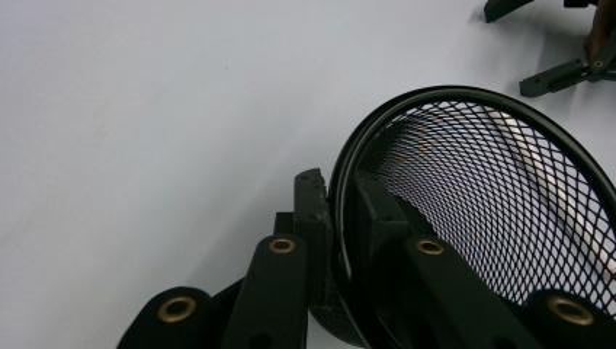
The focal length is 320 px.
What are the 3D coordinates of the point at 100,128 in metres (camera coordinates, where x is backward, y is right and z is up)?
(-0.214, -0.142, 0.031)

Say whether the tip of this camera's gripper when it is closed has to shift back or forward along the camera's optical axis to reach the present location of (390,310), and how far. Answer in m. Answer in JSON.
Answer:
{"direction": "back", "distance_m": 0.037}

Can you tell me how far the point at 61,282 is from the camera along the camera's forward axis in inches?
6.91

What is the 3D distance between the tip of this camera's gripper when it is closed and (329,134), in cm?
12.4

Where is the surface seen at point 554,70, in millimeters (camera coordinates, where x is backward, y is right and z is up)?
(-245, 193, 82)

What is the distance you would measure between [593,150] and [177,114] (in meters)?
0.33

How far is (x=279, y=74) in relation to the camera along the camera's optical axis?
0.25m

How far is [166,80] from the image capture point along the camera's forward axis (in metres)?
0.23

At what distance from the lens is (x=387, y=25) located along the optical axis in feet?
0.93

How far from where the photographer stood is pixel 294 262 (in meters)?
0.07

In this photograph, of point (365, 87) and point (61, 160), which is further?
point (365, 87)

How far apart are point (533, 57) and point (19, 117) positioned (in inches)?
16.46

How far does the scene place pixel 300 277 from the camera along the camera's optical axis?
2.39 inches

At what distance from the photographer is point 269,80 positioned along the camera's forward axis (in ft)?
0.80

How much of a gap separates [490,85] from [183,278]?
0.924ft

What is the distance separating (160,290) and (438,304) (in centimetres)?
17.2

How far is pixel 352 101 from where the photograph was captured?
246 mm

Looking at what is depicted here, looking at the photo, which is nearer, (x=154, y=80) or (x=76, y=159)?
(x=76, y=159)

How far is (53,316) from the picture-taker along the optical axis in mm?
169

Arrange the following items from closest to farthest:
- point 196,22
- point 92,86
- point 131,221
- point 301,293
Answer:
point 301,293
point 131,221
point 92,86
point 196,22

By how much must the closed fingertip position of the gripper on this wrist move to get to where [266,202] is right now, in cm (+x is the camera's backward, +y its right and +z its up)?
(-9.3, -3.7, -1.1)

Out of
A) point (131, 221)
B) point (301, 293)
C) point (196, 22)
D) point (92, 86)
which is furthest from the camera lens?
point (196, 22)

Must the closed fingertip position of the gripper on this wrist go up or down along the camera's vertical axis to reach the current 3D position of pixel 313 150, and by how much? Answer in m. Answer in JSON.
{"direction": "up", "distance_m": 0.025}

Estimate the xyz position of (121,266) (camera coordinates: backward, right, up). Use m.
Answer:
(-0.182, -0.109, -0.054)

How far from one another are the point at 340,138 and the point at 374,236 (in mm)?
162

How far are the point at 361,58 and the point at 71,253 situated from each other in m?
0.25
